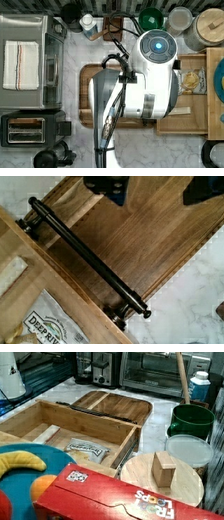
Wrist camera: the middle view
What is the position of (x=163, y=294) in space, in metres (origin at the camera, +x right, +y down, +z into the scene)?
(0.107, 0.072, 0.451)

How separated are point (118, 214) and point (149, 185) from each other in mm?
93

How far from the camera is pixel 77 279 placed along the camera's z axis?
0.419m

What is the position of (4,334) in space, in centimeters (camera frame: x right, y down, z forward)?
(-20.8, 14.4, 42.1)

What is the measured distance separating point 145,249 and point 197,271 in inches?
4.69

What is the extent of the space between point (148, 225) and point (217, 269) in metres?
0.170

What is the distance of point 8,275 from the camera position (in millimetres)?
401

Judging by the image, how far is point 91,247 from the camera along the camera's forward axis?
0.455m

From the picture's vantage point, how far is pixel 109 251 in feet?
1.484

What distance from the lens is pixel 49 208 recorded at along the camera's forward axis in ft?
1.311

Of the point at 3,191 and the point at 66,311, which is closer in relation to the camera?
the point at 66,311

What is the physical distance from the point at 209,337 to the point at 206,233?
0.690ft

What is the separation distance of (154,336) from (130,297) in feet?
0.427

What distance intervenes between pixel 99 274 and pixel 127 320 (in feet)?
0.427

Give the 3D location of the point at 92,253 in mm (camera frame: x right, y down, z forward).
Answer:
(-36, -12, 386)

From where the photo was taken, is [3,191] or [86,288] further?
[3,191]

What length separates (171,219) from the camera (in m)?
0.456

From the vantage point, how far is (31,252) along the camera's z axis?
438 mm

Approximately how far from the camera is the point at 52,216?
1.290 feet

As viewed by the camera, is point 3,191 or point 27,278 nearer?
point 27,278

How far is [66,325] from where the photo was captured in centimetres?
40.1
